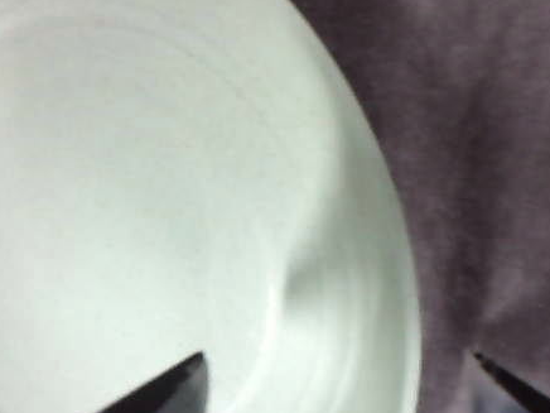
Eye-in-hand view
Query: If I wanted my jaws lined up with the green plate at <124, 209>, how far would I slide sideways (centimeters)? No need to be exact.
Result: Left by 7 cm
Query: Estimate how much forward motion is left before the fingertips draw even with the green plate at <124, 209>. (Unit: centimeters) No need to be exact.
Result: 5 cm
